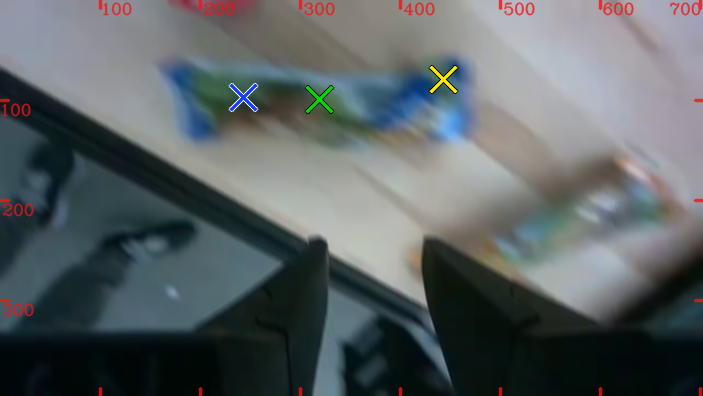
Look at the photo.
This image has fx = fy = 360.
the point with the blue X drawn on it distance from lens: 147 millimetres
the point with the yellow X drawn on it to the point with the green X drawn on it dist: 50 millimetres
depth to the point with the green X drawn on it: 145 millimetres
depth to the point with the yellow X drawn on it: 141 millimetres
